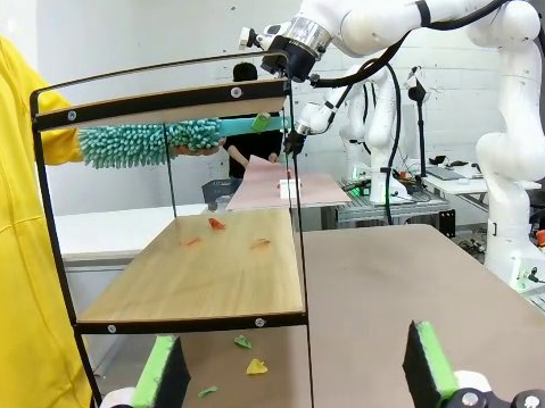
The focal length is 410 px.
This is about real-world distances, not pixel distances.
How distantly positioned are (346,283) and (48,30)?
1.95 metres

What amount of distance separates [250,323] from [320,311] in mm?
352

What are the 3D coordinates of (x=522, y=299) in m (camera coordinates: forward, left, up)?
(0.590, -0.422, -0.154)

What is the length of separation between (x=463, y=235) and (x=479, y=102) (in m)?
1.29

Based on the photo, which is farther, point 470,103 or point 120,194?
point 470,103

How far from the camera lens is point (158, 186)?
139.54 inches

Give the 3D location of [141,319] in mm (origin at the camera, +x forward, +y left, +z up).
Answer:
(320, 109, -96)

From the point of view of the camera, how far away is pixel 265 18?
3407mm

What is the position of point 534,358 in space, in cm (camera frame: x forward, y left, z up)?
(42.8, -33.9, -19.4)

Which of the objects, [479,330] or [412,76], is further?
[412,76]

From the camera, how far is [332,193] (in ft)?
6.93

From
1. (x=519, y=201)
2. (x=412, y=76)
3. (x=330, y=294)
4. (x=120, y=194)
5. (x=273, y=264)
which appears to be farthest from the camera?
(x=120, y=194)

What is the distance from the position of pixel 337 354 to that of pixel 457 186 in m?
1.80

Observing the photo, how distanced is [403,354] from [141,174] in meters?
2.93

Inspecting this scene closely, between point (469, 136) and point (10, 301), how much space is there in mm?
3889

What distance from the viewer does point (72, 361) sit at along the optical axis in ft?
1.82

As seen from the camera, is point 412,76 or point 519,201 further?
point 412,76

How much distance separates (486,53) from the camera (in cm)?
345.5

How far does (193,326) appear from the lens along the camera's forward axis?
0.32m

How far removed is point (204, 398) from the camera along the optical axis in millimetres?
447

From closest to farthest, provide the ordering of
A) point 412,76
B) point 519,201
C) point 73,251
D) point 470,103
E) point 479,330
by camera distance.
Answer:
point 479,330
point 519,201
point 73,251
point 412,76
point 470,103

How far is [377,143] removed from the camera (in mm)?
1996

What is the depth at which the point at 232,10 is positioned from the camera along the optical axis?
11.103ft
